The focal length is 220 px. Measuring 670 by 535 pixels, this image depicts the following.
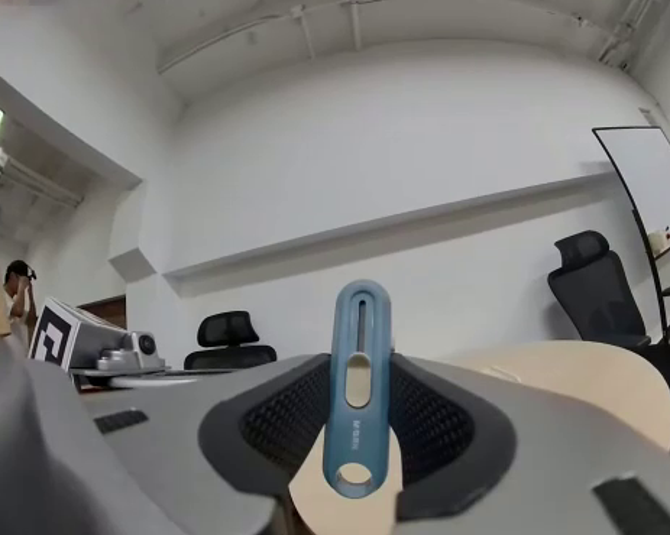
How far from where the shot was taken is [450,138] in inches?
40.18

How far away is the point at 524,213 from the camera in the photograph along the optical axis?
1.011 m

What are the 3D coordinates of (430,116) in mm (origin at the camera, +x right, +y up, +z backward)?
(577, 927, -1066)

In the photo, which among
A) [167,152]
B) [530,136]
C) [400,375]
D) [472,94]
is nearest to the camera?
[400,375]

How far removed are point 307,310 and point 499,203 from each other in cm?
128.6

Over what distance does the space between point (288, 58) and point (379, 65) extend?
2.515 feet

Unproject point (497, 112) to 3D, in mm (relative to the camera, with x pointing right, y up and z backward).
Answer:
(1069, 1021, -991)

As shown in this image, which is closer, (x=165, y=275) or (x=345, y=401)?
(x=345, y=401)

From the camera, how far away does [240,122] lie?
1.316m

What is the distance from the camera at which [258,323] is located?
120.4cm

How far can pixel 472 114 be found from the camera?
3.342ft

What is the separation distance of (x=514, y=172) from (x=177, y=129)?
2.528 meters

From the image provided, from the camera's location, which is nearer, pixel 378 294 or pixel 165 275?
pixel 378 294

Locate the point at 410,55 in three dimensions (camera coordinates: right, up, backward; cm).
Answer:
(56.2, 167.9, -118.9)

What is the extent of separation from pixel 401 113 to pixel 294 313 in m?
1.348

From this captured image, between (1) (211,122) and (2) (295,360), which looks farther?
(1) (211,122)

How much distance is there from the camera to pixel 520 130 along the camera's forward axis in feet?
3.086

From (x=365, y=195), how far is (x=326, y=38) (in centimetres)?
148.6

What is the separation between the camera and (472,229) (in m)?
1.065

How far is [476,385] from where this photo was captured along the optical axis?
65 millimetres

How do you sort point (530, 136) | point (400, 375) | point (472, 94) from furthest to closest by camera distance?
1. point (472, 94)
2. point (530, 136)
3. point (400, 375)

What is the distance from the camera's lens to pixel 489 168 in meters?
0.949

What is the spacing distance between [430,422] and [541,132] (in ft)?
6.056
